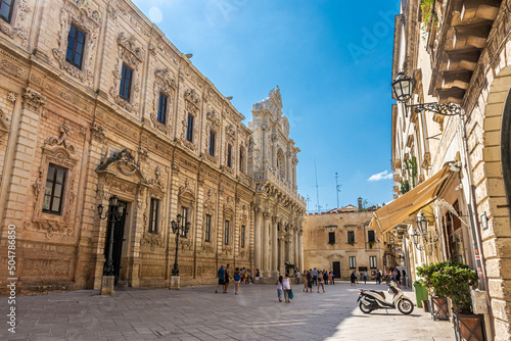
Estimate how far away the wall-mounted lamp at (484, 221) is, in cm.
535.9
